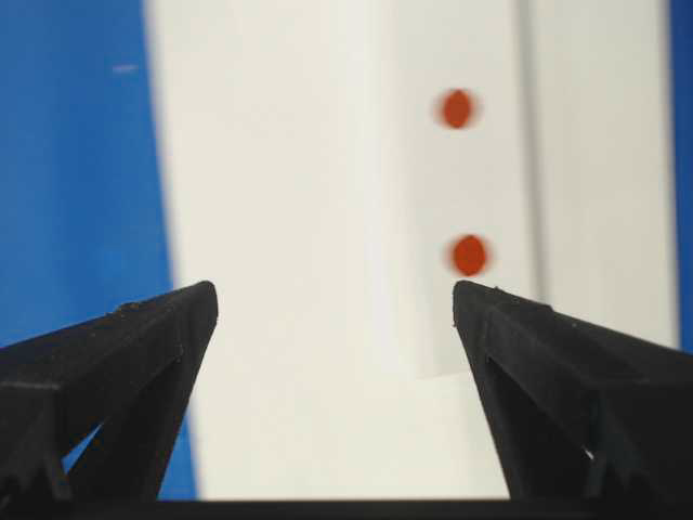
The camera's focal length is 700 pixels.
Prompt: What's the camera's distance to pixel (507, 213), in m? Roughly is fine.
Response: 0.31 m from the camera.

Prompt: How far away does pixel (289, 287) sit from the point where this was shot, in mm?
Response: The depth is 303 mm.

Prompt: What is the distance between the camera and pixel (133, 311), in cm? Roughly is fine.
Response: Around 12 cm.

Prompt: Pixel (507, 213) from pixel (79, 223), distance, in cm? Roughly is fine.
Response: Estimated: 18 cm.

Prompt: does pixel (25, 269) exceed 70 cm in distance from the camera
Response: no

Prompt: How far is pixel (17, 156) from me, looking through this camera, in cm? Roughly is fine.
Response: Approximately 29 cm.

